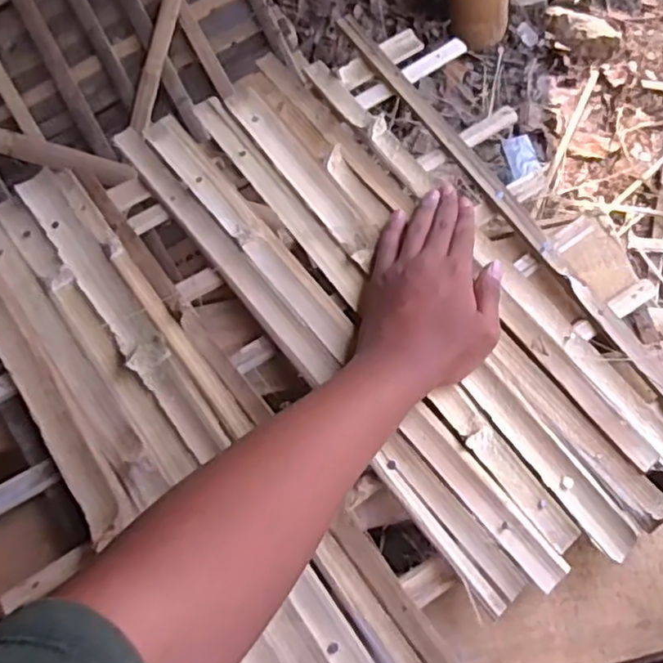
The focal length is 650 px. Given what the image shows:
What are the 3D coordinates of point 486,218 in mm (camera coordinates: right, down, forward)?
(137, -100, 556)

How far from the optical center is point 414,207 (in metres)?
0.55

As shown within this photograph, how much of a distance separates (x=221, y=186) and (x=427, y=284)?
0.22 metres

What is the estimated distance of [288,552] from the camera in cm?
33.9

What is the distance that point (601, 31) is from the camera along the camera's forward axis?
101.0cm

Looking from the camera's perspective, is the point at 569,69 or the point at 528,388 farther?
the point at 569,69

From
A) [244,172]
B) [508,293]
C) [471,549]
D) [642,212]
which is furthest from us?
[642,212]

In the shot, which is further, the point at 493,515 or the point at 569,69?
the point at 569,69

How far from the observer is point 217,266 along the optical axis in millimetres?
551

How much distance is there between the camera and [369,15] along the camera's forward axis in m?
1.09

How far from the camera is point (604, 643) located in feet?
1.43

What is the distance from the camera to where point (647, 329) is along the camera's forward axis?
513mm

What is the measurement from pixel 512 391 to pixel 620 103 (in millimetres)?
743

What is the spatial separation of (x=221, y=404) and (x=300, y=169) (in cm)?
22.3

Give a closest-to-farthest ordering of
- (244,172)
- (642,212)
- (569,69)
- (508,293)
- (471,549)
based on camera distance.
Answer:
(471,549) < (508,293) < (244,172) < (642,212) < (569,69)

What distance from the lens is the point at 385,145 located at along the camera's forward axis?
0.59 m

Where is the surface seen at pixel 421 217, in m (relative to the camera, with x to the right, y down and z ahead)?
(0.077, -0.096, 0.538)

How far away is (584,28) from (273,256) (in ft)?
2.61

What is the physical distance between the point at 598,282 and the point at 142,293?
1.216 ft

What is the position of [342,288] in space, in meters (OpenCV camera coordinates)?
(0.012, -0.037, 0.542)

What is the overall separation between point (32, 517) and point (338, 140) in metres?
0.39

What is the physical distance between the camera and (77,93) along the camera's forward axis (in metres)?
0.82
